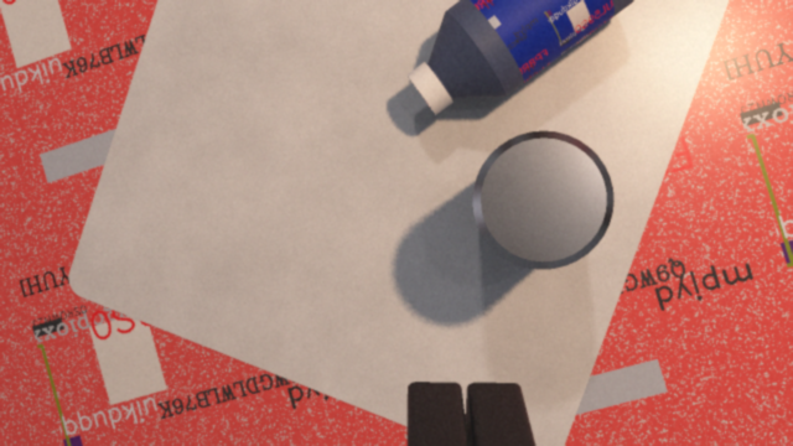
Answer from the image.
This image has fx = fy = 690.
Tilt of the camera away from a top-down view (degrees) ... 8°
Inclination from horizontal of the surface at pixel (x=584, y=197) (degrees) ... 0°
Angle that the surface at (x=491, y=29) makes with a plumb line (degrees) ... 89°
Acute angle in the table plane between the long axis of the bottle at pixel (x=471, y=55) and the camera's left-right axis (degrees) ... 36°
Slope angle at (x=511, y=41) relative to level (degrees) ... 23°
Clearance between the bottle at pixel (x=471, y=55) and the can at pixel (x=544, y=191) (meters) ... 0.034 metres
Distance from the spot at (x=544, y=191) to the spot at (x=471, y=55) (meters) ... 0.108 metres
